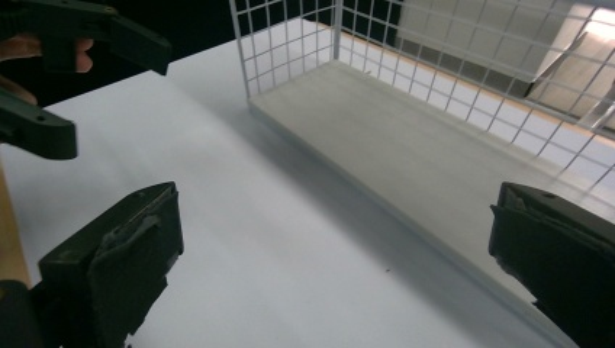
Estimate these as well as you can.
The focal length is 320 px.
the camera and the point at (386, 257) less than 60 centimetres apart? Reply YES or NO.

YES

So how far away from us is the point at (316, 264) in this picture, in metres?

approx. 0.251 metres

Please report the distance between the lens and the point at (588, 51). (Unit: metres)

approx. 1.761 metres

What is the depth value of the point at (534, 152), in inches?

approx. 12.5 inches

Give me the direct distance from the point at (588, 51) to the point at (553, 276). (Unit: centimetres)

approx. 238.5 centimetres

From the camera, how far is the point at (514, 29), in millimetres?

approx. 1379 millimetres

